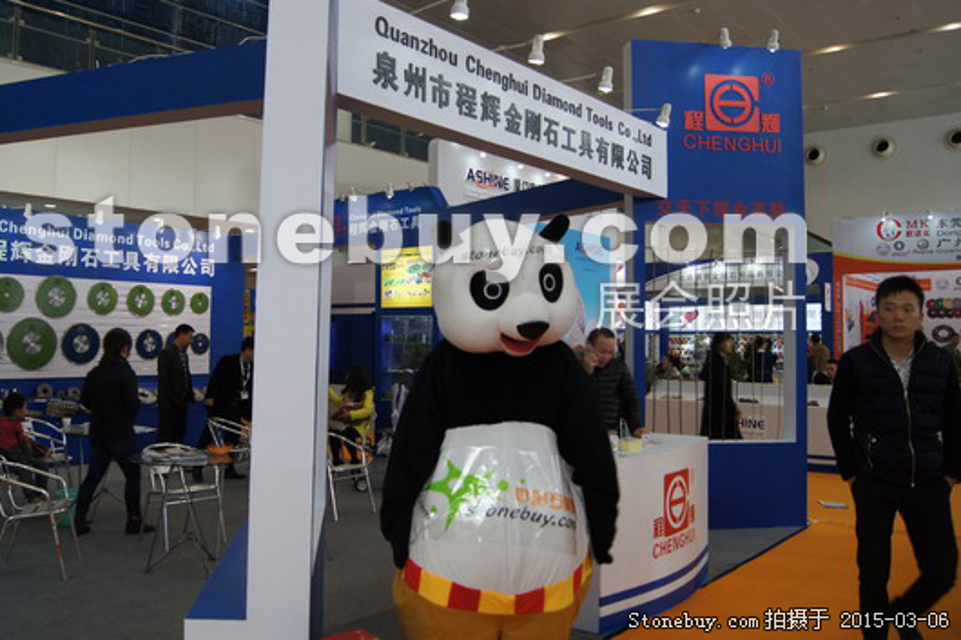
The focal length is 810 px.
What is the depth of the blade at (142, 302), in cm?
1064.2
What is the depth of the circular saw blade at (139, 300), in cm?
1064.2
